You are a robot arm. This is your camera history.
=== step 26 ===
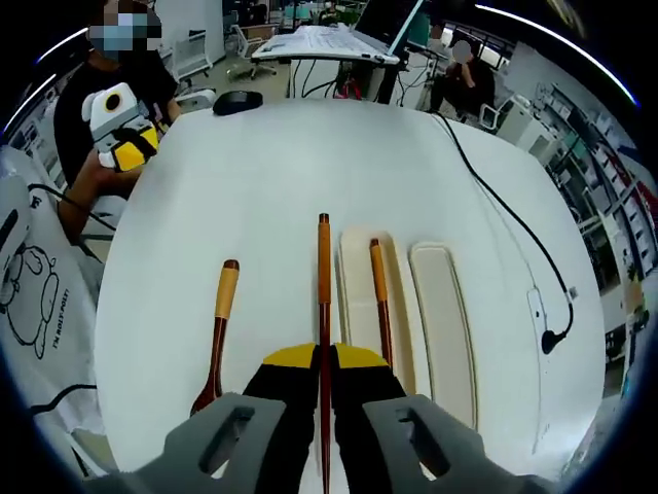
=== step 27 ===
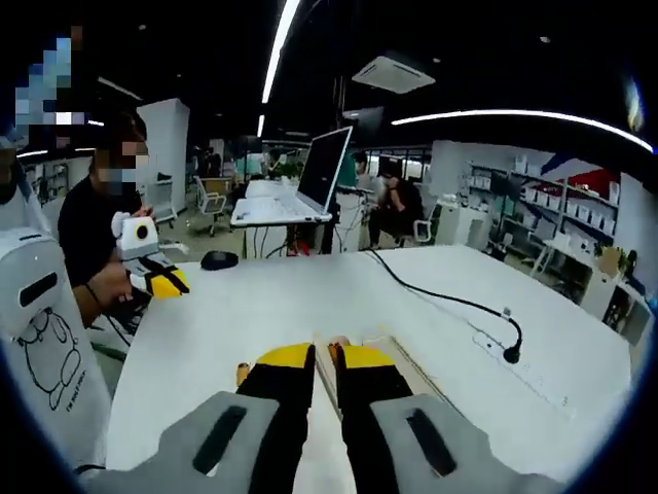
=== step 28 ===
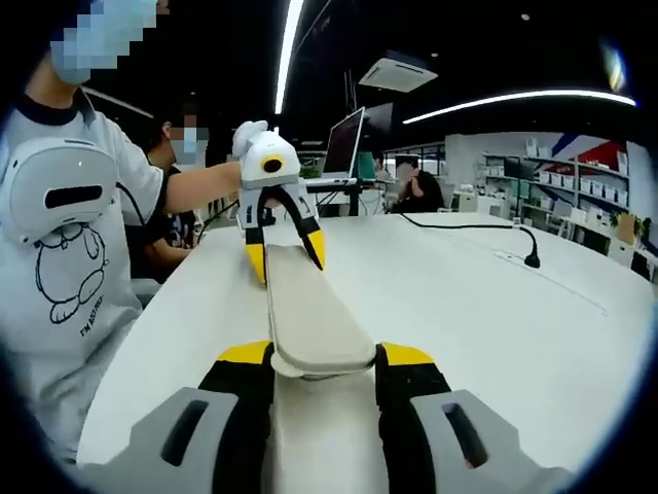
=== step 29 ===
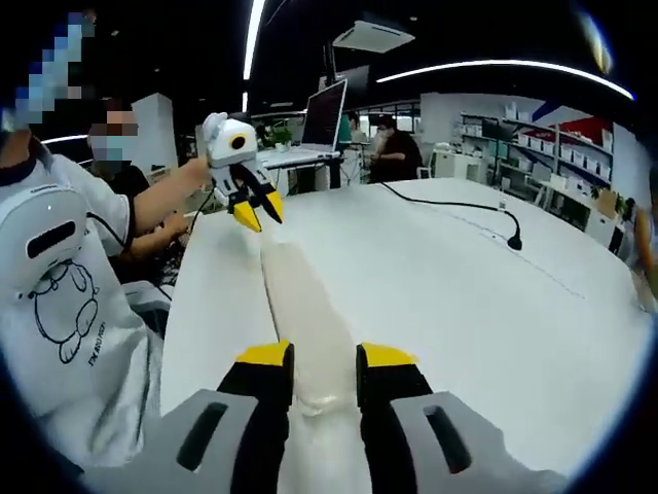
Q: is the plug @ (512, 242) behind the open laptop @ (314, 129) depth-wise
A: nope
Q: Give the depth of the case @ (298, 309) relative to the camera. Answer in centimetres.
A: 23 centimetres
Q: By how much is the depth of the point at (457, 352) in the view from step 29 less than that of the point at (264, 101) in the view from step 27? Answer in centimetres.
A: 369 centimetres
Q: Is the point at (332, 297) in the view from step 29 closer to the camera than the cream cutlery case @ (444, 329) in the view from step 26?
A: nope
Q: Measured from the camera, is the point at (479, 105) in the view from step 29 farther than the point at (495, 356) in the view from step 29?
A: yep
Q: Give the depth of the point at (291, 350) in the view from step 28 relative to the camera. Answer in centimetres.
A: 10 centimetres
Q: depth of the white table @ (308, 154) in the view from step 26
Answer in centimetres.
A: 27 centimetres
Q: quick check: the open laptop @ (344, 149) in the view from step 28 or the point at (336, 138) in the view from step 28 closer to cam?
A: the open laptop @ (344, 149) in the view from step 28
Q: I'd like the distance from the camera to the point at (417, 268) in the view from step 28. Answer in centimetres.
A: 30 centimetres
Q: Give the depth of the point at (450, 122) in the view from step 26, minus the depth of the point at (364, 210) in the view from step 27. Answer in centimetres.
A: -172 centimetres
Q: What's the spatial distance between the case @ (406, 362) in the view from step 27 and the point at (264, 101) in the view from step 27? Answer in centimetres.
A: 513 centimetres
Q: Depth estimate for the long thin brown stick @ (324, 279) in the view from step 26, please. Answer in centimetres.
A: 14 centimetres
